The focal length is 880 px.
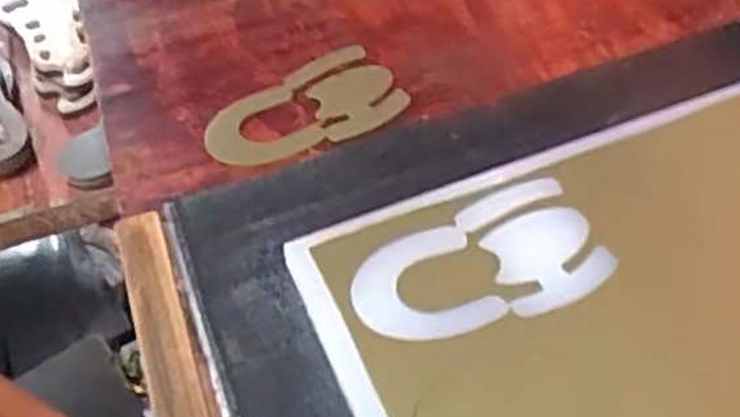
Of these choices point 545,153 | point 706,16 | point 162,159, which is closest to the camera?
point 545,153

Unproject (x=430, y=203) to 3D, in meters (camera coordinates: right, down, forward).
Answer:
(0.043, -0.003, 0.628)

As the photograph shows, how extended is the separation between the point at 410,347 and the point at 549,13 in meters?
0.419

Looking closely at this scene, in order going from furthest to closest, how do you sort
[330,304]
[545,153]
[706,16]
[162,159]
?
[706,16] → [162,159] → [545,153] → [330,304]

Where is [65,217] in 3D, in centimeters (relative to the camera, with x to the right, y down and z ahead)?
(-34.3, 1.0, 98.3)

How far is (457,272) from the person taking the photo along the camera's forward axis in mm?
586

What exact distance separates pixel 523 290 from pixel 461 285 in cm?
4.0

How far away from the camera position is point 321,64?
805mm

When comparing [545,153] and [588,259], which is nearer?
[588,259]

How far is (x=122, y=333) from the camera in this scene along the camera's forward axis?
140.0 cm

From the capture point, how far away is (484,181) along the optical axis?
63.7 centimetres

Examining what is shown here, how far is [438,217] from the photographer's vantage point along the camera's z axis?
0.620m

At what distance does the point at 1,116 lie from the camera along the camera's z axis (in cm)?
104.1

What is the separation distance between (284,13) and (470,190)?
1.069ft

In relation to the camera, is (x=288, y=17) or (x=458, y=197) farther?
(x=288, y=17)

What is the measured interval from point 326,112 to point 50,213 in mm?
399

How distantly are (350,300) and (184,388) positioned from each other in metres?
0.119

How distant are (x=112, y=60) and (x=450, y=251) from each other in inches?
16.33

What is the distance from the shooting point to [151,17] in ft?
2.851

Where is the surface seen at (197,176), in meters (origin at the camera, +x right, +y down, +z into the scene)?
(-0.141, -0.026, 0.716)

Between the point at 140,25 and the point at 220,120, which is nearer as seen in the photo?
the point at 220,120

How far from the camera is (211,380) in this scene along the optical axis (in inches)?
22.61

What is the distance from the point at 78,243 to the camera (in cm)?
148.7
